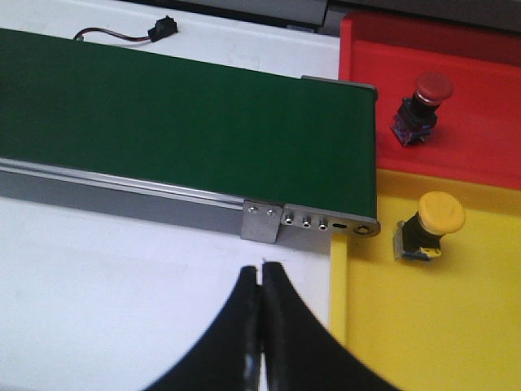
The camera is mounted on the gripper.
Prompt: Scanning this image left to right, as in English, would you reach the yellow tray located at 435,325 before or after the centre?
Response: after

Prompt: Pushing it toward the image centre, which direction does the yellow button located at 442,213 go: left or right?
Response: left

Prompt: If this photo were rotated 90 degrees clockwise, would the yellow tray located at 435,325 end up nearer the top or bottom?
Response: bottom

Prompt: Cutting the print down the middle and keeping only the left piece, would you still have most of the red tray located at 473,146?
Response: no

